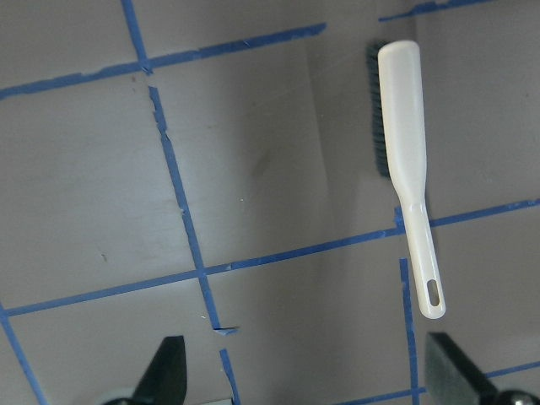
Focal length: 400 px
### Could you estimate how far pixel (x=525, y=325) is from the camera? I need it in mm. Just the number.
534

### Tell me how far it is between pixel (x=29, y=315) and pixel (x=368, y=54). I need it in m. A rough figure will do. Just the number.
0.49

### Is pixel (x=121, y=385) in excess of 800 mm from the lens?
no

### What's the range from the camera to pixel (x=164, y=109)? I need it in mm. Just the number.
407

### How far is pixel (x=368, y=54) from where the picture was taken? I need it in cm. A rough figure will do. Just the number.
40

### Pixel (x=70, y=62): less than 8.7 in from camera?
no

